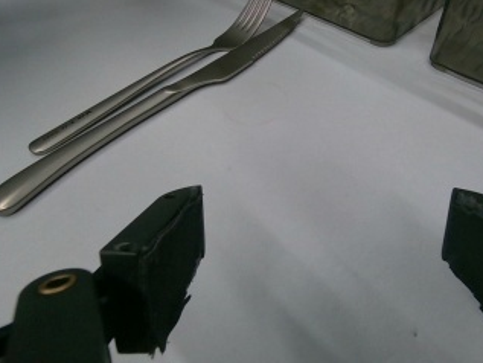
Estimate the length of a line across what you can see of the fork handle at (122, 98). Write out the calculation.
Real size ~ 12.9 cm
Edges: (30, 152), (214, 46)
Apparent size = sqrt((214 - 30)**2 + (152 - 46)**2) = 212 px
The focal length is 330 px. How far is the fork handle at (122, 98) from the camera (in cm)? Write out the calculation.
Distance from the camera = focal length * real size / apparent size = 330 * 12.9 / 212 = 20.1 cm
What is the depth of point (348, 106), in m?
0.190
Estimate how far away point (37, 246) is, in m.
0.146
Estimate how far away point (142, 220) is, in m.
0.073
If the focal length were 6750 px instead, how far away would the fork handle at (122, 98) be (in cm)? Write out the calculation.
Distance from the camera = focal length * real size / apparent size = 6750 * 12.9 / 212 = 410.7 cm
